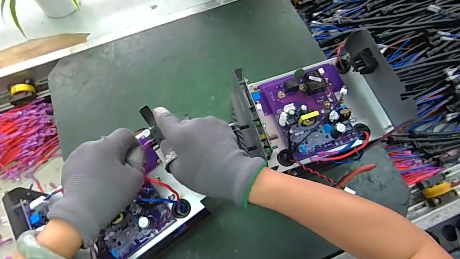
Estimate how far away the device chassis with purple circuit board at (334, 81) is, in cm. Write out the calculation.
Edge pixels: (239, 127), (398, 78)
Physical size: about 24.4 cm
Apparent size = sqrt((398 - 239)^2 + (127 - 78)^2) = 166 px
Focal length: about 280 px
Depth = focal length * physical size / apparent size = 280 * 24.4 / 166 = 41.2 cm
